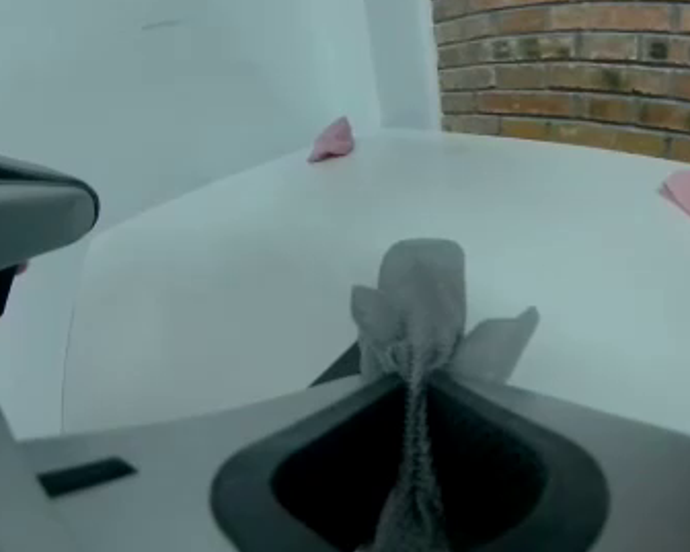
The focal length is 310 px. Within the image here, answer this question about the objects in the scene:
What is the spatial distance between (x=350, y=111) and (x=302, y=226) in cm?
52.4

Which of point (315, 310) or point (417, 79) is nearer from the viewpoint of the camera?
point (315, 310)

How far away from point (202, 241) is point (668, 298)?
40.4 centimetres

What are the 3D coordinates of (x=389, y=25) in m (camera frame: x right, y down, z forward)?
(0.074, -0.552, 0.548)

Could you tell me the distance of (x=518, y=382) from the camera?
12.3 centimetres

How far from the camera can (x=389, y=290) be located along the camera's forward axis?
144 millimetres

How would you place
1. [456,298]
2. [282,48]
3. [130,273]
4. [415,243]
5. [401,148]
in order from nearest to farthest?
[456,298], [415,243], [130,273], [401,148], [282,48]

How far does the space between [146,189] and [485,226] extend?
608 millimetres

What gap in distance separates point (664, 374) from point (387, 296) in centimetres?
13.6

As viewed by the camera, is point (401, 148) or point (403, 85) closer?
point (401, 148)

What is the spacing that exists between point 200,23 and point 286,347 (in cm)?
65.3

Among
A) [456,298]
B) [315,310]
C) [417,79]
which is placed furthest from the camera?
[417,79]

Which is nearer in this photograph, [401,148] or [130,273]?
[130,273]

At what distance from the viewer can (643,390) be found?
3.71 inches

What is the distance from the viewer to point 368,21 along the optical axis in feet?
1.718

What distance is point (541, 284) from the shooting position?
6.43 inches

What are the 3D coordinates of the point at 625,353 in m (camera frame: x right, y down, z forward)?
(0.129, 0.043, 0.110)

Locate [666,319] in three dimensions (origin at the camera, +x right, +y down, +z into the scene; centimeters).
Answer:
(16.7, 3.2, 11.2)

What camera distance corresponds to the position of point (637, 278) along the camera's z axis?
13.9cm

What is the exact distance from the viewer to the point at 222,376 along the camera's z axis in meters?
0.172

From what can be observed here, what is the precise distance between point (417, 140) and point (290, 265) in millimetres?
379

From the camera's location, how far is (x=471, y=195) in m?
0.279

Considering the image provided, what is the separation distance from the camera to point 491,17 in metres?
0.469
